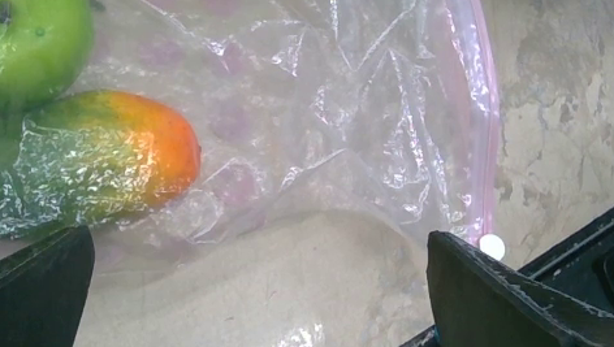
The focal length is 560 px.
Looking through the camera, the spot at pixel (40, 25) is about 224 mm away.
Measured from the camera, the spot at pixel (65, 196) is 227 mm away.
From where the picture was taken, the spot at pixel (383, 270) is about 374 mm away.
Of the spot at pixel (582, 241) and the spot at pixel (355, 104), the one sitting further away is the spot at pixel (582, 241).
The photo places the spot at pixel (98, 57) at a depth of 302 mm.
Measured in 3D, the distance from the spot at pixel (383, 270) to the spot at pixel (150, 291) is 155 mm.
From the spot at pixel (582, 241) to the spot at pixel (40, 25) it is 447 mm.
